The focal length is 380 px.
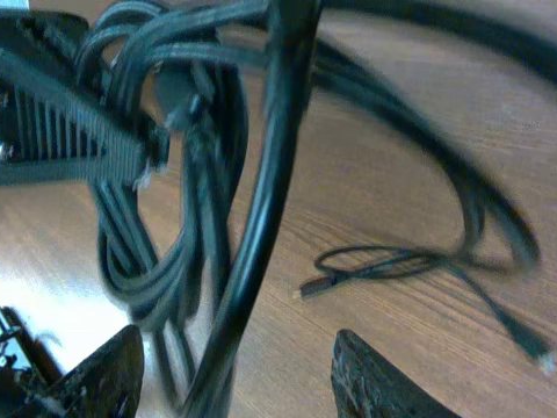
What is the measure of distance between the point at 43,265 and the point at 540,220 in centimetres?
68.9

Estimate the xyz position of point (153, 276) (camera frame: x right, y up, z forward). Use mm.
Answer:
(-45, -24, 131)

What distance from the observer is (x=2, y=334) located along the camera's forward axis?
1.719ft

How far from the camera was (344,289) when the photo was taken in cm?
39.0

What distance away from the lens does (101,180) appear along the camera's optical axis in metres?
0.139

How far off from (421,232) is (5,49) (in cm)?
36.3

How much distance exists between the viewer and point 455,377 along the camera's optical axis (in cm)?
32.0

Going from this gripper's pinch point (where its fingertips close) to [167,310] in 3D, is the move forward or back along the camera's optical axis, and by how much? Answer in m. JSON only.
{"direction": "forward", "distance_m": 0.035}

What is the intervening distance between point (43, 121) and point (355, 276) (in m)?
0.323

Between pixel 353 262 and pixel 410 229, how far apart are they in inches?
2.58

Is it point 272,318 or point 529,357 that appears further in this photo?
point 272,318

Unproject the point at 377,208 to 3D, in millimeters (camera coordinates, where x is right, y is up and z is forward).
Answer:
(105, 1, 418)

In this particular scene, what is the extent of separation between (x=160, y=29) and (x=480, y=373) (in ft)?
1.115

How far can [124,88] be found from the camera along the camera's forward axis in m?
0.125

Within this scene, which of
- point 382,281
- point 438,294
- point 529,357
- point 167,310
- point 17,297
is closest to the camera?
point 167,310

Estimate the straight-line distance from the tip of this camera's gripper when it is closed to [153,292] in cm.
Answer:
5.2

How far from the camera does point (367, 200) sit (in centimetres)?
42.7

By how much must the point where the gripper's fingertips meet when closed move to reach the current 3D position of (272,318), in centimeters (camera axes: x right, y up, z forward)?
(0.2, -8.3, 31.1)

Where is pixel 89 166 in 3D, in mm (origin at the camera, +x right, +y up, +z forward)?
(-71, 16, 136)

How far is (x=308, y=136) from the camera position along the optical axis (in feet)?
1.655

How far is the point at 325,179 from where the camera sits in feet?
1.513

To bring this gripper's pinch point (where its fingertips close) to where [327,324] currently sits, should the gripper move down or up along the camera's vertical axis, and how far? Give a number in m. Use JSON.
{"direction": "down", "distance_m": 0.080}

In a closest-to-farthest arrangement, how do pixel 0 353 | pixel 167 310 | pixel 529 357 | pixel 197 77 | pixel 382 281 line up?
pixel 197 77, pixel 167 310, pixel 529 357, pixel 382 281, pixel 0 353

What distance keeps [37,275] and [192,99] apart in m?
0.650

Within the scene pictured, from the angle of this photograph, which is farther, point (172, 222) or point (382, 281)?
point (172, 222)

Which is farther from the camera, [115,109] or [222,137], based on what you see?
[115,109]

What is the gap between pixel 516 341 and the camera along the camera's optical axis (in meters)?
0.317
